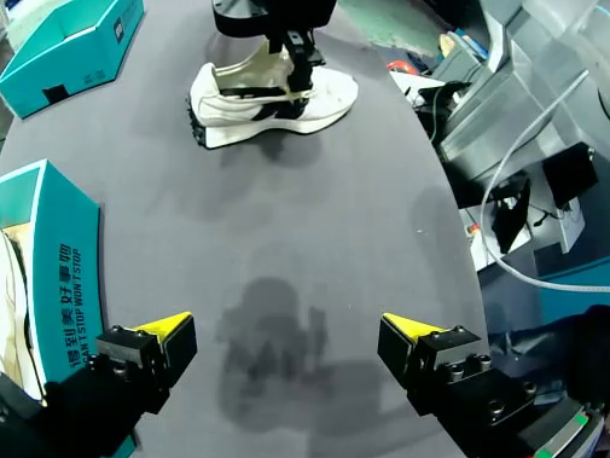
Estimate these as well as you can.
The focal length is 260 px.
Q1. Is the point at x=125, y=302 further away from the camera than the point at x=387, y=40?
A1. No

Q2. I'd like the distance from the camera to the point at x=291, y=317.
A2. 0.315 m

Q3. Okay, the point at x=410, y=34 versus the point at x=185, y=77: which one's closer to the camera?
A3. The point at x=185, y=77

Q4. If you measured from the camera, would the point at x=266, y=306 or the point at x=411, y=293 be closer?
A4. The point at x=266, y=306

